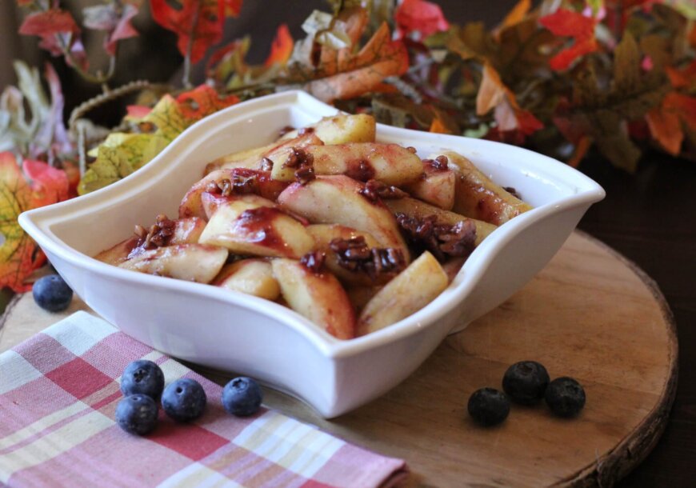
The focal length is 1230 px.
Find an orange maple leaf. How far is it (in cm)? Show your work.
Pixel: (359, 68)
Edges: (307, 91), (405, 47)
Apparent span = sqrt((405 - 307)^2 + (91 - 47)^2) = 107 px
Actual span: about 5.2 cm
Distance from the camera = focal length * actual span / apparent span = 1230 * 5.2 / 107 = 59.8 cm
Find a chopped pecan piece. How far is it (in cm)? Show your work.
Pixel: (439, 235)
Edges: (397, 222), (474, 244)
Apparent span = sqrt((474 - 397)^2 + (244 - 222)^2) = 80 px
Actual span: about 2.9 cm
Distance from the camera = focal length * actual span / apparent span = 1230 * 2.9 / 80 = 44.6 cm
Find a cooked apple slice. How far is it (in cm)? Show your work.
Pixel: (358, 162)
Edges: (276, 162), (422, 163)
Apparent span = sqrt((422 - 276)^2 + (163 - 162)^2) = 146 px
Actual span: about 5.5 cm
Distance from the camera = focal length * actual span / apparent span = 1230 * 5.5 / 146 = 46.3 cm
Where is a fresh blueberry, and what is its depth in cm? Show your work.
Pixel: (526, 382)
Edges: (504, 390), (548, 374)
Apparent span = sqrt((548 - 504)^2 + (390 - 374)^2) = 47 px
Actual span: about 1.7 cm
Distance from the camera = focal length * actual span / apparent span = 1230 * 1.7 / 47 = 44.5 cm
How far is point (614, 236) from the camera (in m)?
0.626
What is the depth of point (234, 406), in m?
0.421
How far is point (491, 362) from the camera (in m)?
0.467
